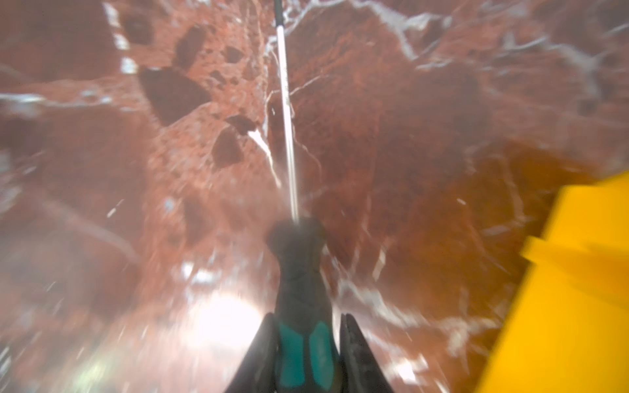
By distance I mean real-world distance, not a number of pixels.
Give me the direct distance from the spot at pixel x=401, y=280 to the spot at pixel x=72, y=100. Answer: 6.7 inches.
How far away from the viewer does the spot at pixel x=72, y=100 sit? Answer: 3.8 inches.
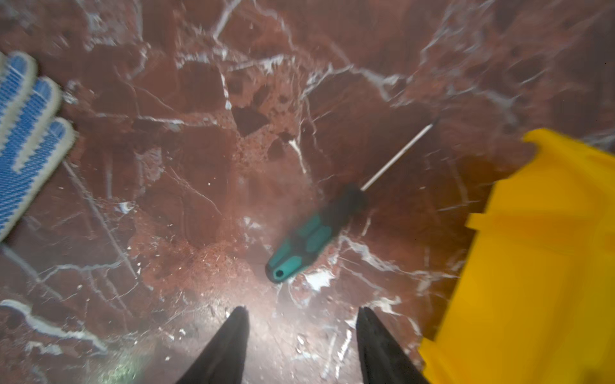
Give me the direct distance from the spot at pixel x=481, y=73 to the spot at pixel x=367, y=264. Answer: 6.0 inches.
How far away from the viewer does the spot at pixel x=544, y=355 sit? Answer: 3.4 inches.
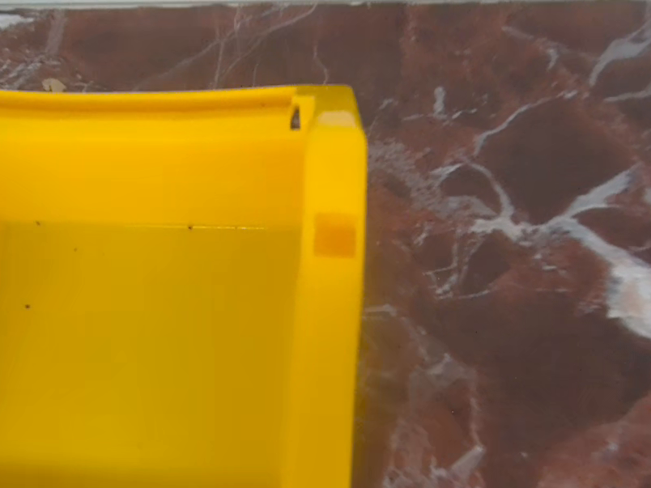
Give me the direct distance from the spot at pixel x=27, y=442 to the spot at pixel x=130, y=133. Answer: 3.5 inches.
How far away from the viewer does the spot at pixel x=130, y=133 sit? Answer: 5.3 inches.
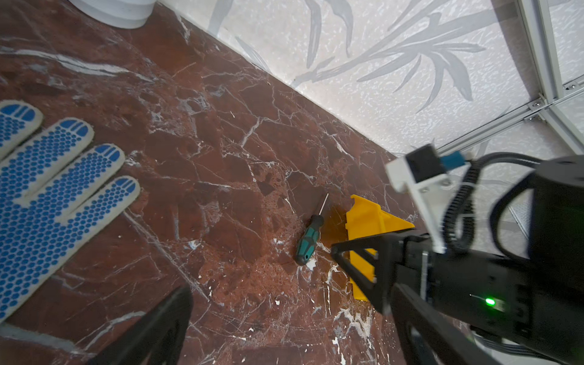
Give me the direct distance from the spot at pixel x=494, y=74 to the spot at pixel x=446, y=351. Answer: 28.9 inches.
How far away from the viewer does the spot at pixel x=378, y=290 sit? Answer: 7.3 inches.
